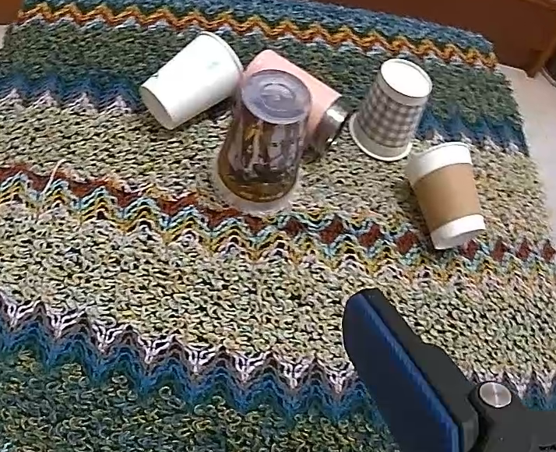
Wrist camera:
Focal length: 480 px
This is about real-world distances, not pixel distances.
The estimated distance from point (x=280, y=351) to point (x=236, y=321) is 45mm.
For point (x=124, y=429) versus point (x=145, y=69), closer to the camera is point (x=124, y=429).
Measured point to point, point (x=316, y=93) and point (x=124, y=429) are 331mm apart.
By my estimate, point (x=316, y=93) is 433mm from the camera.
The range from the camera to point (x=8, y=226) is 379mm.
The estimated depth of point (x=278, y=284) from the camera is 409mm.
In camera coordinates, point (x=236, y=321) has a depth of 389mm.
